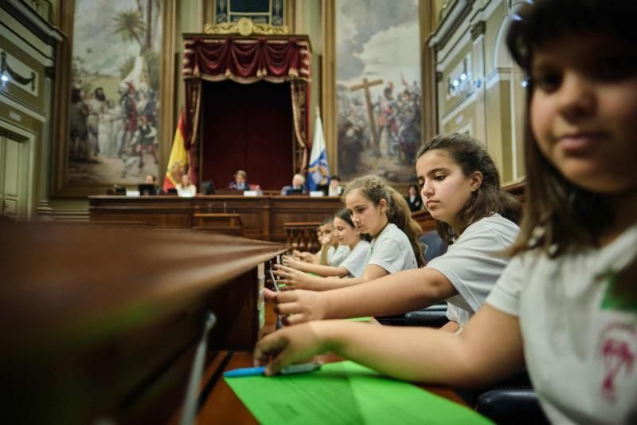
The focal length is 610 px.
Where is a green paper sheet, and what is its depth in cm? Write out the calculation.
Position in the image: (345, 399)
Endpoints: (231, 387), (489, 421)
Apparent size = sqrt((489 - 231)**2 + (421 - 387)**2) = 260 px
Real size ~ 31.5 cm
Distance from the camera = focal length * real size / apparent size = 610 * 31.5 / 260 = 73.9 cm
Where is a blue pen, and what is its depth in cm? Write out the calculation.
Position in the image: (283, 371)
Endpoints: (224, 374), (320, 366)
Apparent size = sqrt((320 - 224)**2 + (374 - 366)**2) = 96 px
Real size ~ 13.1 cm
Distance from the camera = focal length * real size / apparent size = 610 * 13.1 / 96 = 83.2 cm
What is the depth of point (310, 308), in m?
1.021
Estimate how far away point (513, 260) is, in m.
0.812
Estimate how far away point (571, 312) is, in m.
0.690
